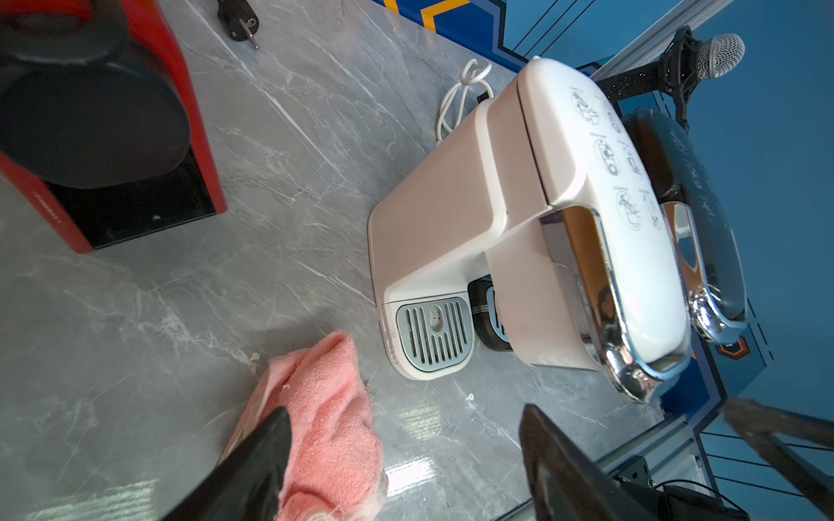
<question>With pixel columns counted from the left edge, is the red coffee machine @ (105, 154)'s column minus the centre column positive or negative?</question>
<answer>Negative.</answer>
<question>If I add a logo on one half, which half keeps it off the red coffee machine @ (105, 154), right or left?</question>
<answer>Right.</answer>
